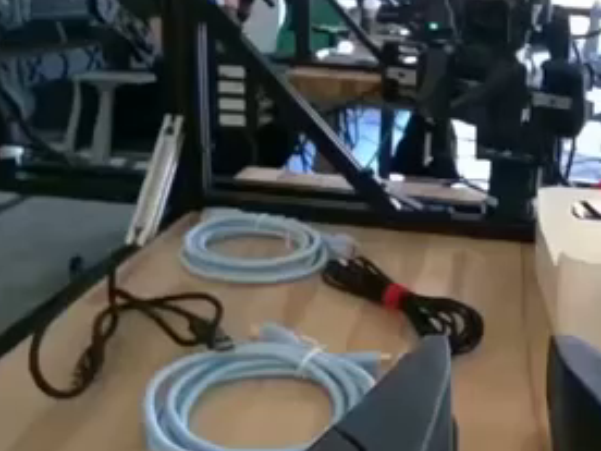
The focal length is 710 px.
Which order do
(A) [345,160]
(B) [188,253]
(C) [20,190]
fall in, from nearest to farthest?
(B) [188,253] → (A) [345,160] → (C) [20,190]

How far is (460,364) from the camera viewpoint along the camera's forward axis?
0.51 meters

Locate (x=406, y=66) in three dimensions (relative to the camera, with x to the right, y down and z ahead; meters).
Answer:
(0.097, -0.143, 0.638)

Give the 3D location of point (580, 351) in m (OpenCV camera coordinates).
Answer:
(0.039, 0.018, 0.094)

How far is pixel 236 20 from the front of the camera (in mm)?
784

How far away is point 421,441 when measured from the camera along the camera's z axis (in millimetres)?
70

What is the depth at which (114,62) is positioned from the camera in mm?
1046

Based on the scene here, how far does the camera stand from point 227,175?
2.971 feet

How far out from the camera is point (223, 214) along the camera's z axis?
0.80m

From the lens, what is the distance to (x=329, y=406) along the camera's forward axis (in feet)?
1.54

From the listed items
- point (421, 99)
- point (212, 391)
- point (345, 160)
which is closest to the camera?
point (212, 391)

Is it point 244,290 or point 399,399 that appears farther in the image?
point 244,290

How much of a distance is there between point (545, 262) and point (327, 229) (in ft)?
0.89

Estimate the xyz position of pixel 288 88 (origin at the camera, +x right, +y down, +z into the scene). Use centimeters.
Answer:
(-0.8, -14.5, 77.4)

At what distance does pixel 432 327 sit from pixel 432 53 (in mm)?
234

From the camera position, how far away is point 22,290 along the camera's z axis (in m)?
2.60

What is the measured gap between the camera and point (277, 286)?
0.65 m

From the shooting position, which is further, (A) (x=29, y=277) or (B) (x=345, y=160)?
(A) (x=29, y=277)

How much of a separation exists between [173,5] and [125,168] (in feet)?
0.69

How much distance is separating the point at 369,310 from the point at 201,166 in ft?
0.99

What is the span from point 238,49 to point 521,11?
1.040 feet

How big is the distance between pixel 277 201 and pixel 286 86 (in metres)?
0.13

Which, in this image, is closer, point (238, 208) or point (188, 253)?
point (188, 253)
